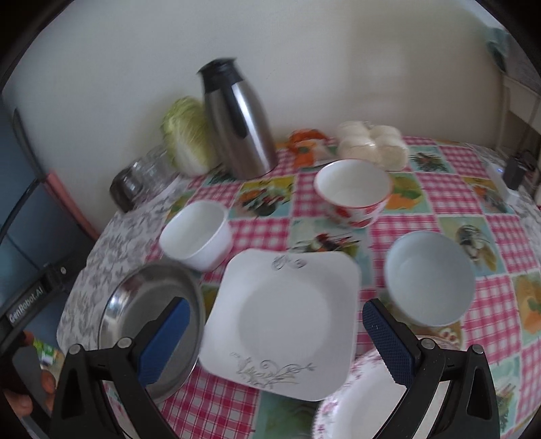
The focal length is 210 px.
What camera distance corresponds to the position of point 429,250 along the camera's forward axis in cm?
19.7

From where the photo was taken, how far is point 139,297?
30.7cm

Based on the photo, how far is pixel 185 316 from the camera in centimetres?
9.6

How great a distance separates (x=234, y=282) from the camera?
10.36 inches

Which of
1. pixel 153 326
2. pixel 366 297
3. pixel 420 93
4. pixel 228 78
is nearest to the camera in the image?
pixel 153 326

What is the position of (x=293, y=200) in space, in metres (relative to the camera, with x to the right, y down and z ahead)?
(0.035, -0.068, 0.366)

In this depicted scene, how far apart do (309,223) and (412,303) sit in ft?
0.637

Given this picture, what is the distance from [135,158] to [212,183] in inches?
18.97

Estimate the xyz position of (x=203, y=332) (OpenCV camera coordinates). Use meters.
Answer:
(-0.082, 0.108, 0.212)

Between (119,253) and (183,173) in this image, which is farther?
(183,173)

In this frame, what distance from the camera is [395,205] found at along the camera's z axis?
11.85 inches

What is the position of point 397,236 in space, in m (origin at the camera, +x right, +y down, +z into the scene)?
(0.180, -0.002, 0.265)

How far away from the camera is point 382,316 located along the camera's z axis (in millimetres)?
82

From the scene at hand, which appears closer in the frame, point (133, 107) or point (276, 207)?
point (276, 207)

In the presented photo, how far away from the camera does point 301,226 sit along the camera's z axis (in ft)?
1.064

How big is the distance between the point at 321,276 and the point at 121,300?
1.134 feet

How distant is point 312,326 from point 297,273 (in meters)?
0.071

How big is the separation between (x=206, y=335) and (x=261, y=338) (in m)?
0.065

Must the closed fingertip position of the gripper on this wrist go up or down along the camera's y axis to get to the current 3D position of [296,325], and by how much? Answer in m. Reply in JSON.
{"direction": "down", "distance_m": 0.062}

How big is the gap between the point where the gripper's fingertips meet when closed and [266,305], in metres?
0.126

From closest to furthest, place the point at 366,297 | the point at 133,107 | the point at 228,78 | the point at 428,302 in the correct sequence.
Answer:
the point at 428,302
the point at 366,297
the point at 228,78
the point at 133,107

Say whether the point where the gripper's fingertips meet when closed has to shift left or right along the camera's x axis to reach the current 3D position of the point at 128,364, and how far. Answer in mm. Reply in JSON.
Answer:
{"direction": "left", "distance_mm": 53}

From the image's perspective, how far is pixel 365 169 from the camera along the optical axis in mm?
295

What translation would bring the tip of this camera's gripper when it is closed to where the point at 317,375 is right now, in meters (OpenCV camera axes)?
(0.040, 0.095, 0.036)

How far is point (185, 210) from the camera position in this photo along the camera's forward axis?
0.329m

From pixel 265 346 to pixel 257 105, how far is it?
0.418m
